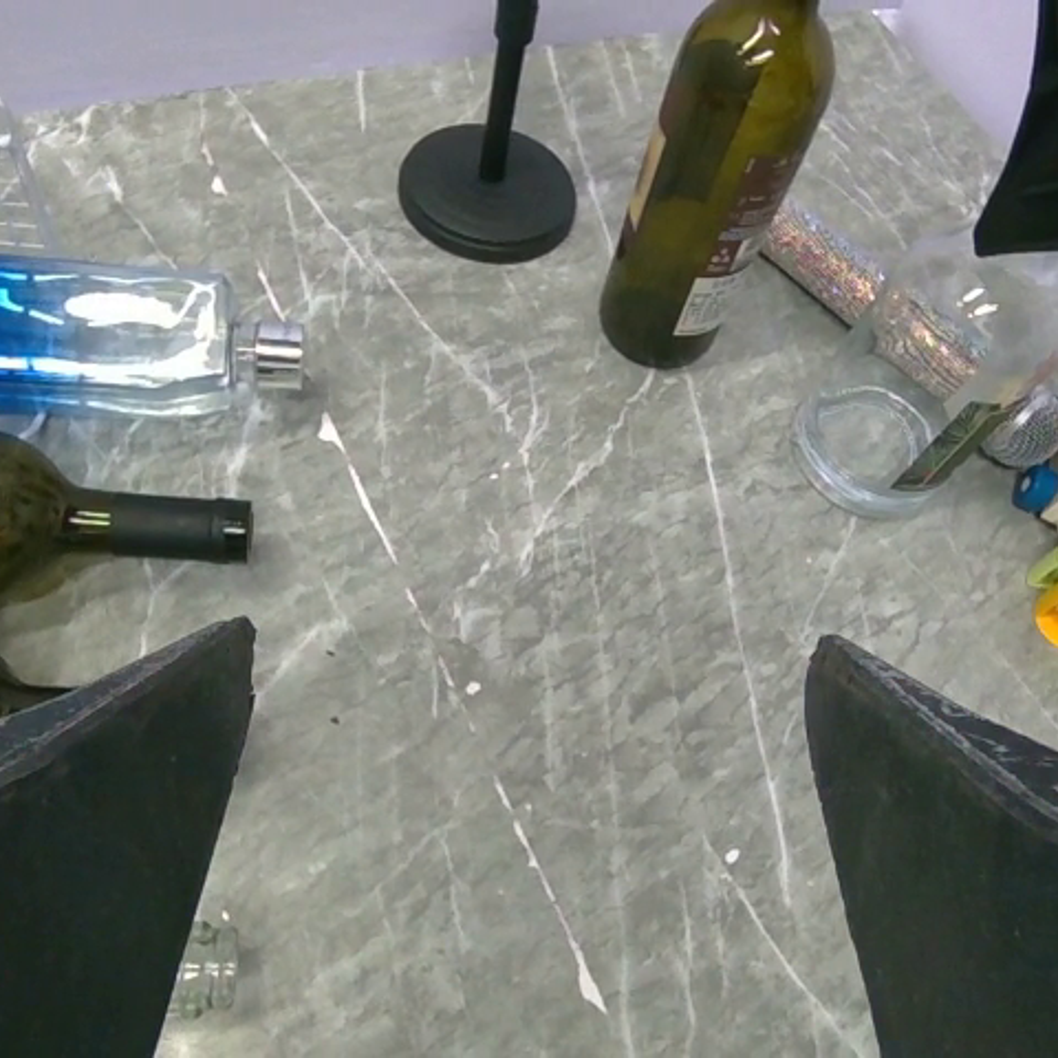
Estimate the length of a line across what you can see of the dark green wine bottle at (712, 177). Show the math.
Actual span ≈ 7.3 cm
Opposite edges: (645, 155), (783, 201)
Span in the image = √((783 − 645)² + (201 − 155)²) = 145 px
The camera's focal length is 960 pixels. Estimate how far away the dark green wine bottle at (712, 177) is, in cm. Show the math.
Depth = focal length × actual span ÷ span in the image = 960 × 7.3 ÷ 145 = 48.3 cm
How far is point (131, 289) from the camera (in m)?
0.435
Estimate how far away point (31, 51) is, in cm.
55.9
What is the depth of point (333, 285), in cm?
56.3
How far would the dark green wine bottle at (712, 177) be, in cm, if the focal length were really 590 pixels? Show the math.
Depth = focal length × actual span ÷ span in the image = 590 × 7.3 ÷ 145 = 29.7 cm
